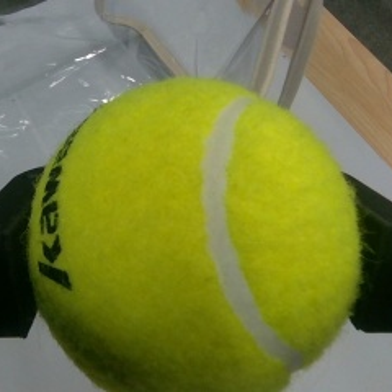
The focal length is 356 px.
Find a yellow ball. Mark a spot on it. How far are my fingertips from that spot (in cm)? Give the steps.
Where the fingertips would meet: at (180, 216), depth ≈ 11.2 cm
Yellow ball: at (192, 237), depth ≈ 5.6 cm
Ahead = object depth - fingertip depth = 5.6 - 11.2 = -5.6 cm
Right of the fingertips ≈ -0.3 cm
Down from the fingertips ≈ 0.0 cm
Distance = √(ahead² + right² + down²) = √((-5.6)² + (-0.3)² + 0.0²) = 5.6 cm
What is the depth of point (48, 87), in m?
0.36
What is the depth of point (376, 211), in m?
0.08
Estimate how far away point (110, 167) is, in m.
0.06
